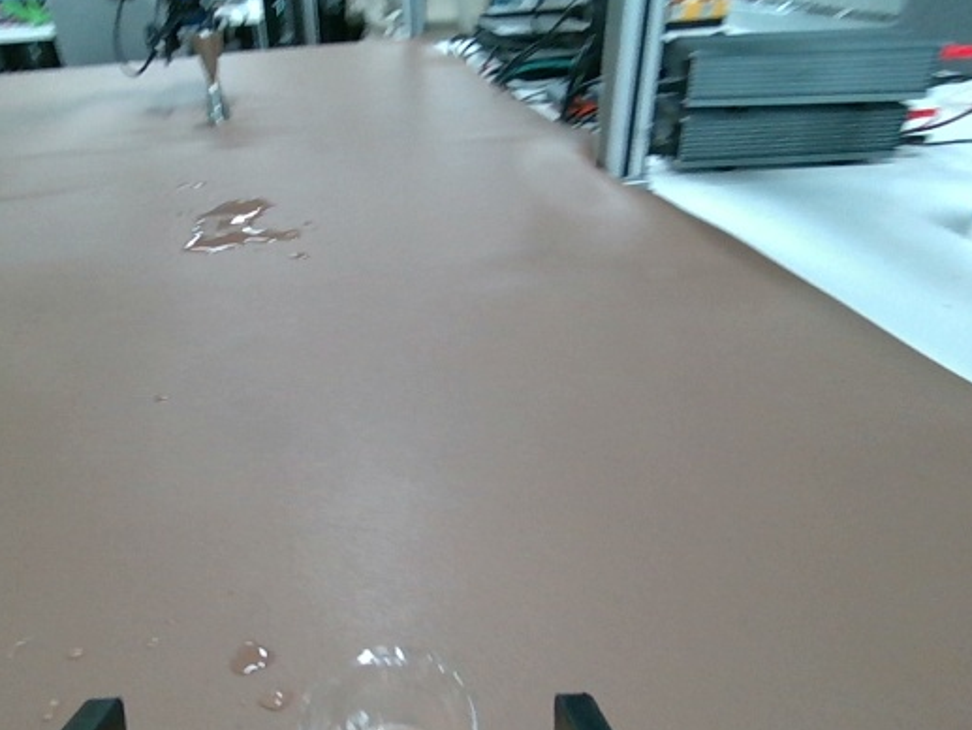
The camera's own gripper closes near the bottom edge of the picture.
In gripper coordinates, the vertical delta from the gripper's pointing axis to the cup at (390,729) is 0.058 m down.
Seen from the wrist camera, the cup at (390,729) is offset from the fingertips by 0.011 m right.
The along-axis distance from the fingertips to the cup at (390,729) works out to 0.097 m.
